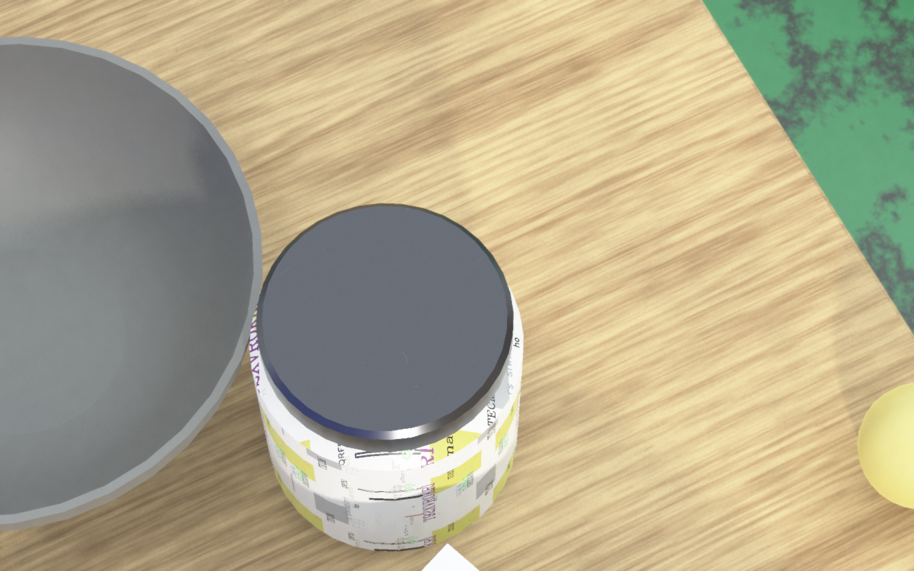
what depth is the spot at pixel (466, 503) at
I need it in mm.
~768 millimeters.
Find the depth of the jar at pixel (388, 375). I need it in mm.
~705 millimeters.
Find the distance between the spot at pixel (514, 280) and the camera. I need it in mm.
~836 millimeters.
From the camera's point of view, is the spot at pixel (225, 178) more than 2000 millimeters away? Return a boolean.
False
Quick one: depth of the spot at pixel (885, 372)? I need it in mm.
~822 millimeters.
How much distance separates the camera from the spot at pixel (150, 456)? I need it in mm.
~778 millimeters.
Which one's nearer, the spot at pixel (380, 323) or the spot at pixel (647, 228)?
The spot at pixel (380, 323).
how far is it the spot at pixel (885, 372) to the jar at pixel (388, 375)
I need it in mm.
~208 millimeters.
